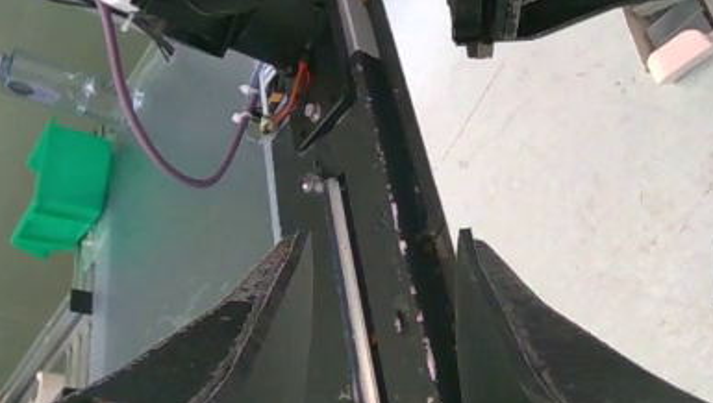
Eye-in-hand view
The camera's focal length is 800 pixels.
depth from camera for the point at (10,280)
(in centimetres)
Approximately 172 centimetres
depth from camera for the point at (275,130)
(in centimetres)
Approximately 64 centimetres
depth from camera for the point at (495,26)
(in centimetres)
Approximately 31 centimetres
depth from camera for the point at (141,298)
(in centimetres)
Approximately 80 centimetres
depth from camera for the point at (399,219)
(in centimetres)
Approximately 48 centimetres
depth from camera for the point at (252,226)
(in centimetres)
Approximately 64 centimetres
